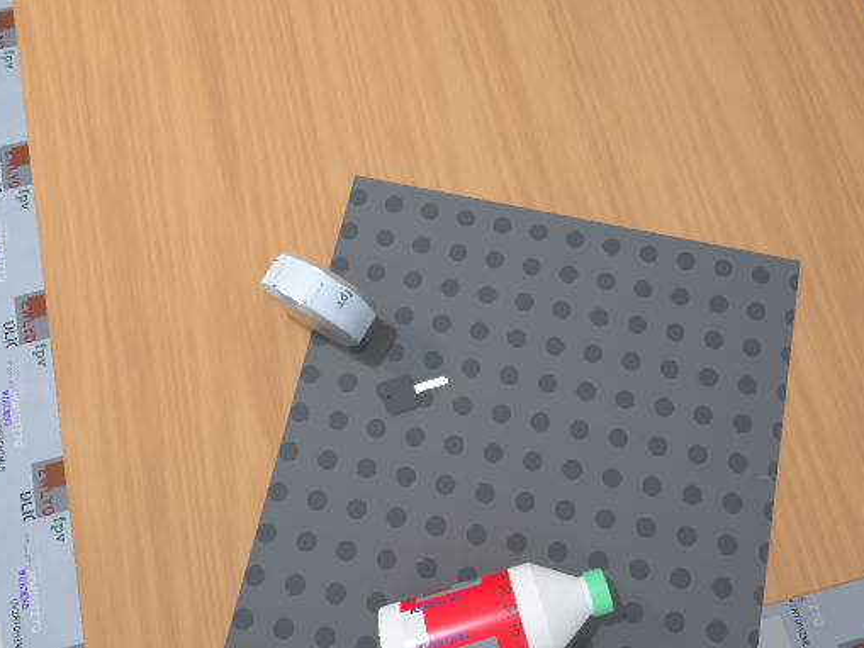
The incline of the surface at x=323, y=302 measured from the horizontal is 24°.
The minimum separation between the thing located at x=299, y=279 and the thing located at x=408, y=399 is 38 mm.
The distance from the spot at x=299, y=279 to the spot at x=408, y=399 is 130 mm.
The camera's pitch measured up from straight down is 15°.
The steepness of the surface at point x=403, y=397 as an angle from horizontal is 0°.
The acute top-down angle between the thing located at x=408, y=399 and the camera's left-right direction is 16°.
